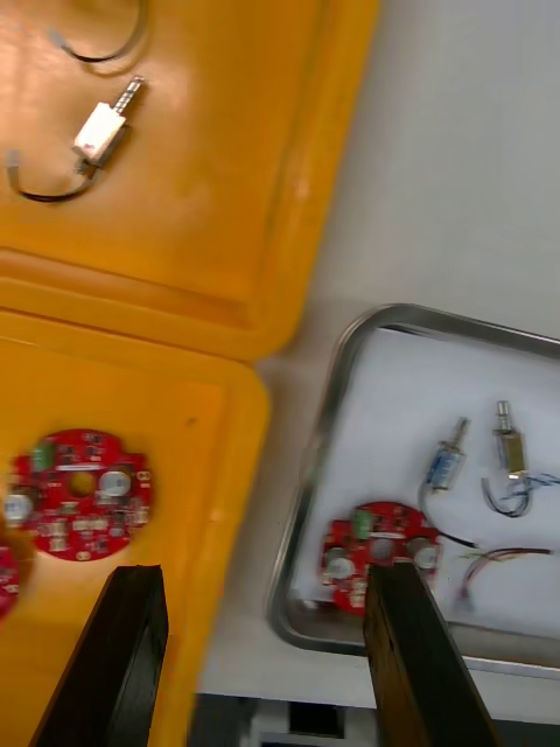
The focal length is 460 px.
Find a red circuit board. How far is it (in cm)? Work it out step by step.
Location: (347, 553)
Opposite edges: (323, 581), (427, 523)
Apparent size = sqrt((427 - 323)^2 + (581 - 523)^2) = 119 px
True size ≈ 8.8 cm
Depth = focal length * true size / apparent size = 460 * 8.8 / 119 = 34.0 cm
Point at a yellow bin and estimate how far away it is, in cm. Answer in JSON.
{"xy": [210, 229], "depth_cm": 27.7}
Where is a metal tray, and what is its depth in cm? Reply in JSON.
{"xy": [315, 626], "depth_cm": 33.6}
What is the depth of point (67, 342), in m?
0.223
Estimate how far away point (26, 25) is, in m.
0.241
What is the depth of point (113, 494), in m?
0.289
